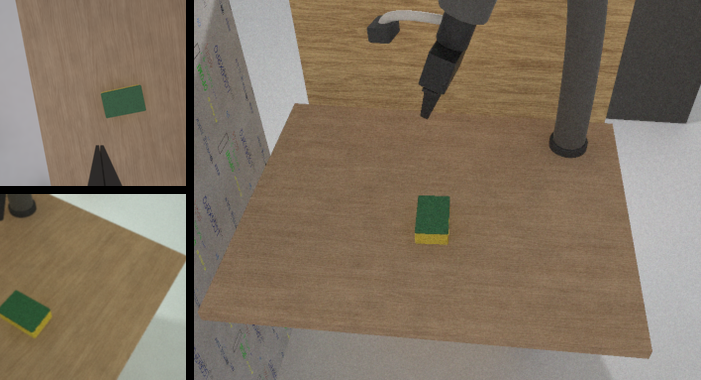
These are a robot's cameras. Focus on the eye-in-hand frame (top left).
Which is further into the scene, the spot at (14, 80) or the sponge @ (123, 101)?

The spot at (14, 80) is more distant.

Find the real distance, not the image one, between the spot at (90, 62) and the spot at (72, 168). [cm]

Somewhere around 31.6 cm.

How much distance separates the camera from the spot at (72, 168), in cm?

The spot at (72, 168) sits about 47.7 cm away.

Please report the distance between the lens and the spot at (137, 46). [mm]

Depth: 431 mm.

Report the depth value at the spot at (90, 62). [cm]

Depth: 44.5 cm.

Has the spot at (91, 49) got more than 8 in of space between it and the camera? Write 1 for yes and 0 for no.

1

